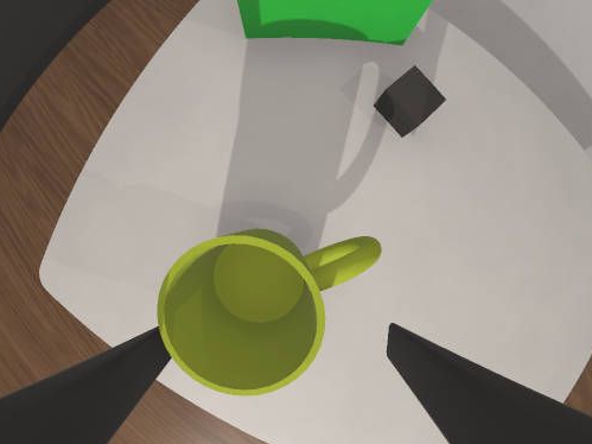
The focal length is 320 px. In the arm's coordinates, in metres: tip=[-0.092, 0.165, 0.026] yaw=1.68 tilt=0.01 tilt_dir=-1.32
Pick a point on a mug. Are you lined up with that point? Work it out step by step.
Mug: at (253, 308)
Going straight down, the gripper lands at: (282, 305)
Offset right in the image: about -0.018 m
Offset up in the image: about -0.001 m
Image right, in the arm's axes = (cos(yaw), sin(yaw)) = (cos(1.68), sin(1.68)) = (-0.109, 0.994)
Image up, in the arm's axes = (-sin(yaw), cos(yaw)) = (-0.994, -0.109)
Move = offset right * image right + offset up * image up = -0.018 * (-0.109, 0.994) + (-0.001) * (-0.994, -0.109) = (0.003, -0.018) m
Goal = tip + move = (-0.092, 0.165) + (0.003, -0.018) = (-0.089, 0.147) m
Length of the move = sqrt(0.003^2 + (-0.018)^2) = 0.018 m
Lined up (within 0.02 m)? 0.018 < 0.02, so yes
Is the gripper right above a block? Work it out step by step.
Block: at (408, 101)
Going straight down, the gripper lands at: (282, 305)
Offset right in the image: about 0.078 m
Offset up in the image: about 0.129 m
Image right, in the arm's axes = (cos(yaw), sin(yaw)) = (cos(1.68), sin(1.68)) = (-0.109, 0.994)
Image up, in the arm's axes = (-sin(yaw), cos(yaw)) = (-0.994, -0.109)
Move = offset right * image right + offset up * image up = 0.078 * (-0.109, 0.994) + 0.129 * (-0.994, -0.109) = (-0.137, 0.063) m
Goal = tip + move = (-0.092, 0.165) + (-0.137, 0.063) = (-0.229, 0.228) m
Length of the move = sqrt((-0.137)^2 + 0.063^2) = 0.151 m
Lined up (within 0.02 m)? 0.151 >= 0.02, so no
